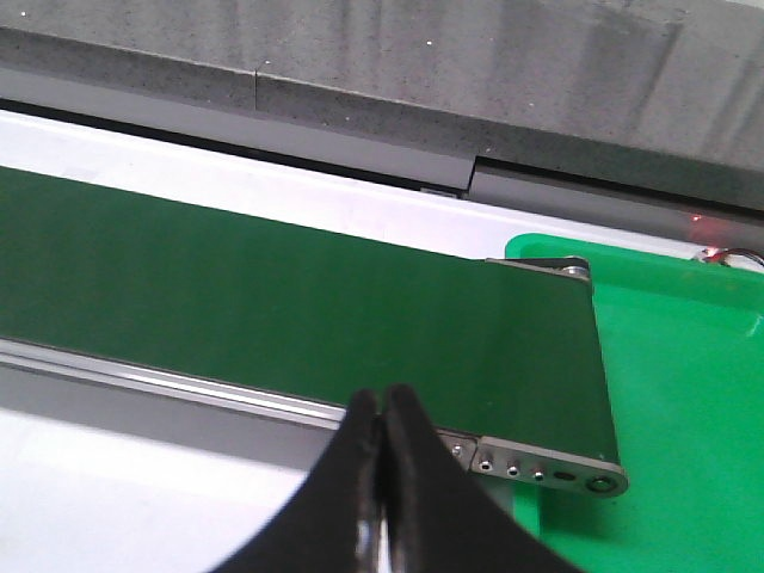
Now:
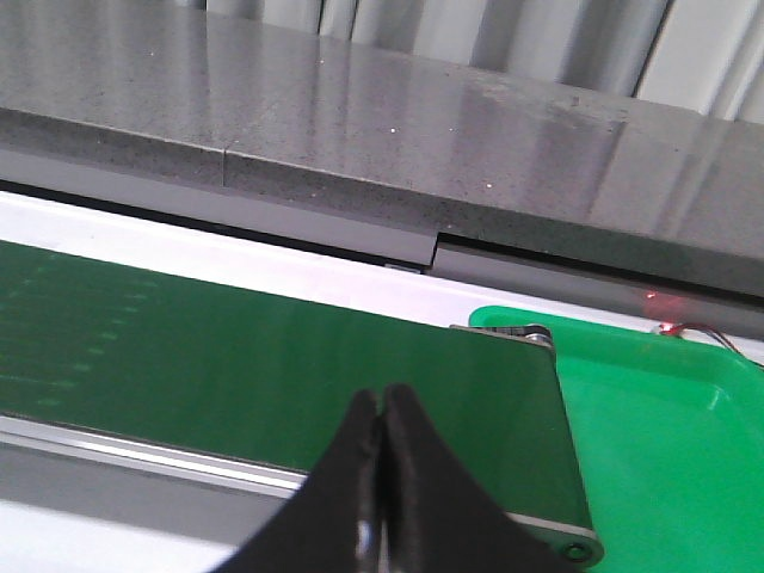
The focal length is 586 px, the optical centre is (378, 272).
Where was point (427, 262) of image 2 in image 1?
[464, 186]
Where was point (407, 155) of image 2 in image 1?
[445, 72]
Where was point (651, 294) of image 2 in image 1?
[697, 217]
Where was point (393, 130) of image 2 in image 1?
[429, 43]
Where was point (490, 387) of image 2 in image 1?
[524, 321]
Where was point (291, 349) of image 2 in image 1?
[329, 284]
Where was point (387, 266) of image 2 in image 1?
[423, 191]
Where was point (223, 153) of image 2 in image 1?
[254, 75]
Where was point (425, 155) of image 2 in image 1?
[464, 71]
